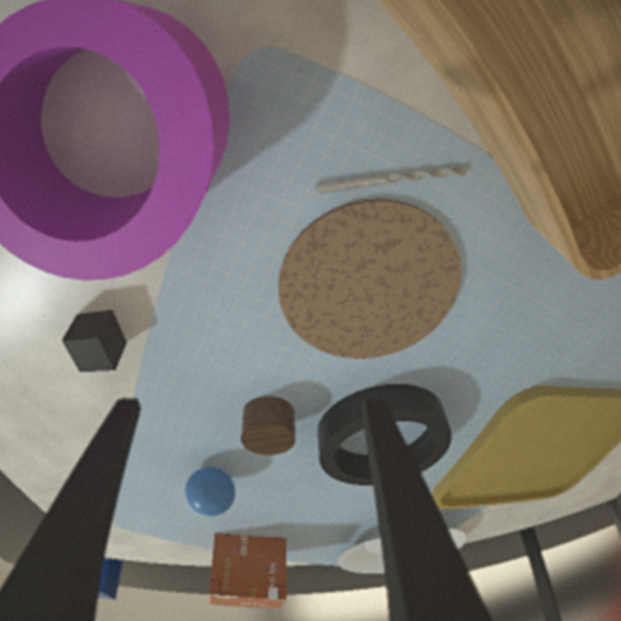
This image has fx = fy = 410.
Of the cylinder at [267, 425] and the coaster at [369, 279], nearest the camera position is the coaster.
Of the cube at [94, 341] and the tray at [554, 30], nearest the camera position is the tray.
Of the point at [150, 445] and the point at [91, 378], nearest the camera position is the point at [91, 378].
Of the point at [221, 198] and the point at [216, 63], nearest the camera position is the point at [216, 63].
